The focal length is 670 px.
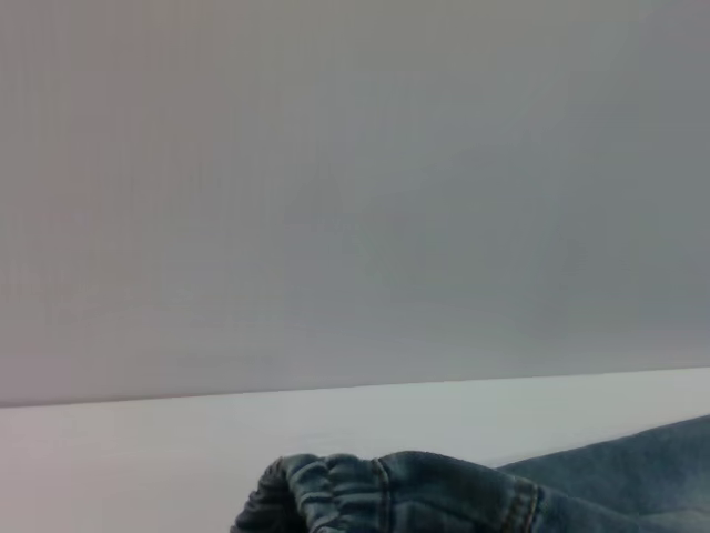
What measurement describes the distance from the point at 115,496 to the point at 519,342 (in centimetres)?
26.0

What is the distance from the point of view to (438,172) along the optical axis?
36.2cm

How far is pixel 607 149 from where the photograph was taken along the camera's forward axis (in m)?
0.377

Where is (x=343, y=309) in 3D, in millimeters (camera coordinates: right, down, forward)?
(-2, 24, 400)

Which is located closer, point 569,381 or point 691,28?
point 691,28

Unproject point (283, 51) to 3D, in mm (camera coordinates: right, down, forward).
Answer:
(-29, -99, 309)

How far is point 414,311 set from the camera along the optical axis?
41.2 centimetres

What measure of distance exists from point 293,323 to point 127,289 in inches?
3.75

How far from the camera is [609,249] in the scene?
0.418 metres

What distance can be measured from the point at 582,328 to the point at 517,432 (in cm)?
8.8

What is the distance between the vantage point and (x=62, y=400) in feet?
1.288

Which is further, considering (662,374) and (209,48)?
(662,374)

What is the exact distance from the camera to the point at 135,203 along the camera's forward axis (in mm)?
336

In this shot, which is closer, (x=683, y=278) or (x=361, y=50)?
(x=361, y=50)

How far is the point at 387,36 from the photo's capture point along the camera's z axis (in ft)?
1.034

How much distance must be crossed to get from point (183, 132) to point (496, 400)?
25.8cm

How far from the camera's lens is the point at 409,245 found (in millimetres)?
385
